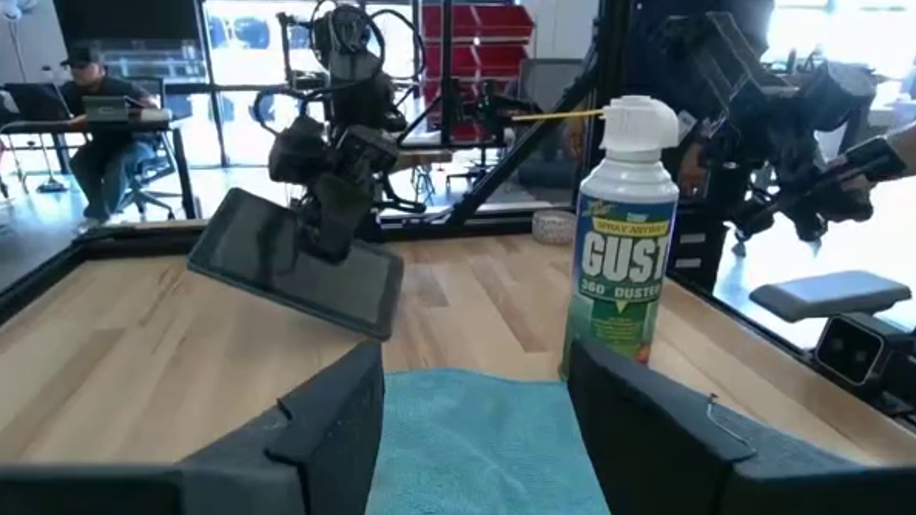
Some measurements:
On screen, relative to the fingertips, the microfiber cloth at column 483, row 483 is lower.
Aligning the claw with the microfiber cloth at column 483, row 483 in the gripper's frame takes 17 mm to the right and 157 mm down.
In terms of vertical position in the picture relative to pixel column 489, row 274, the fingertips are further down.
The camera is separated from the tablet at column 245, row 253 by 482 mm.
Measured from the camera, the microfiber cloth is 292 mm away.
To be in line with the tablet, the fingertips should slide 196 mm to the left.
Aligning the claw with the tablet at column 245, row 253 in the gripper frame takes 196 mm to the left and 87 mm down.
